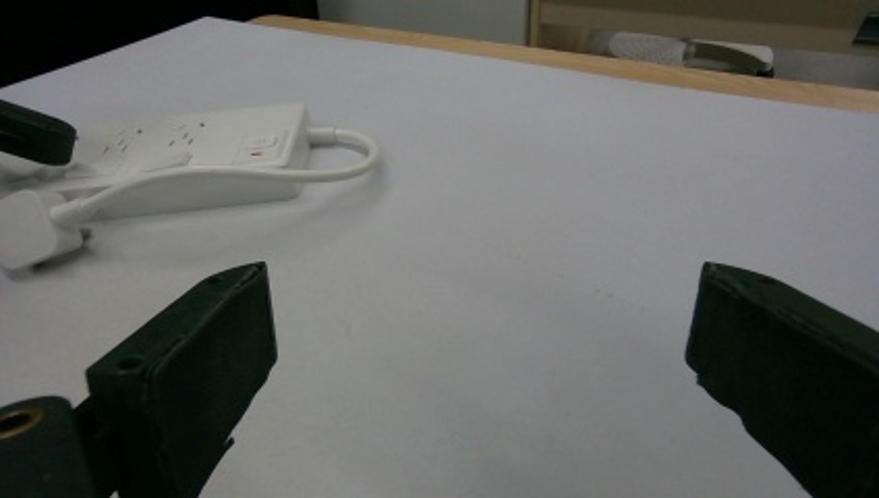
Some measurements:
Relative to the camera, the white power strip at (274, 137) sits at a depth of 0.281 m.
